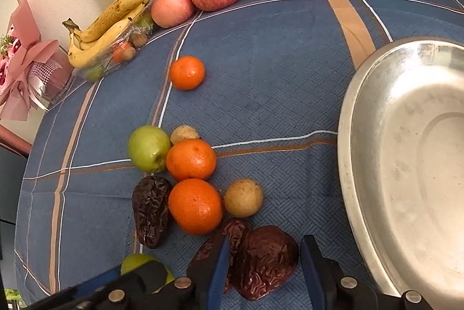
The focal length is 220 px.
Someone wants to drag the red date @ <265, 261> to the dark date @ <151, 210>. Do they drag it right or left in the picture?
Answer: left
Is the steel plate @ <445, 188> to the left or right of the lone orange @ <187, 72> in the image?
Answer: right
If the robot picked up the brown round fruit @ <243, 197>, which horizontal direction would it need to carry it to reach the dark date @ <151, 210>?
Answer: left
On screen, must the brown round fruit @ <243, 197> move down or up to reach the red date @ <265, 261>?
Answer: down
Is the brown round fruit @ <243, 197> slimmer than 5.5 cm? (Y/N)
Answer: Y
